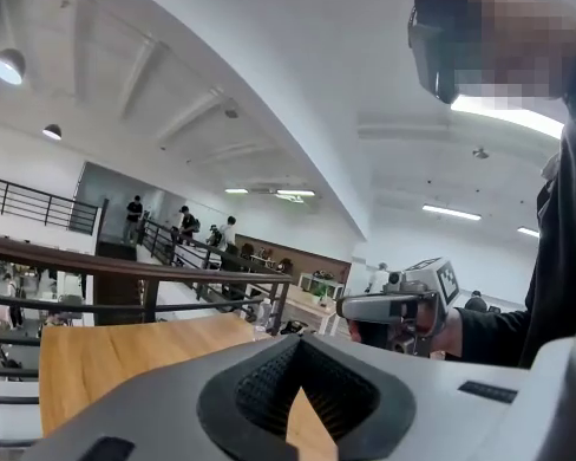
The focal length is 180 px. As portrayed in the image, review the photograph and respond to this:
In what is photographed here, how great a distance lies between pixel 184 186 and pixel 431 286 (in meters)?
6.061

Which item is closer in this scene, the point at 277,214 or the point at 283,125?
the point at 283,125

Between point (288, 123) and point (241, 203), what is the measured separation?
5410 millimetres

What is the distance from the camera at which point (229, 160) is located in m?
4.439

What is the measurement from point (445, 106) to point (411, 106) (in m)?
0.419

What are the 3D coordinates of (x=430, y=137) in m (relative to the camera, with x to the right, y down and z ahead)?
(1.971, -1.383, 1.990)

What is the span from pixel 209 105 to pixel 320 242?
3965mm

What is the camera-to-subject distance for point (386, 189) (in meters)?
3.585

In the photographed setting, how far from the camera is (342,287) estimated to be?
4127 millimetres

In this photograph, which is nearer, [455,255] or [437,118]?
[437,118]

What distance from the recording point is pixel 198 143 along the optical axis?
159.66 inches

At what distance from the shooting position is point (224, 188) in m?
6.022

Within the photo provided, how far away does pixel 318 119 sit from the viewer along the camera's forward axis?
158.9 centimetres

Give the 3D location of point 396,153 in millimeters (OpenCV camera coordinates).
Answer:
(1721, -1303, 2539)

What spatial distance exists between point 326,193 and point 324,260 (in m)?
2.782

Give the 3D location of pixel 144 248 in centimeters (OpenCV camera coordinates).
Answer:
(-373.2, 38.8, 402.9)

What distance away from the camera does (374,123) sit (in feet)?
7.198

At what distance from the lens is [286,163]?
3.942 m

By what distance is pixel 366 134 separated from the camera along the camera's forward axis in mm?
2453

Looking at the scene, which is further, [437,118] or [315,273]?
[315,273]

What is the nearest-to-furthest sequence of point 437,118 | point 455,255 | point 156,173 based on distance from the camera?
1. point 437,118
2. point 455,255
3. point 156,173

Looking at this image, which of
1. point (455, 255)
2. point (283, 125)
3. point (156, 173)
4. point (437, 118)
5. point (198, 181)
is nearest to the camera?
point (283, 125)

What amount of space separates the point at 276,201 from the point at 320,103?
13.830 feet
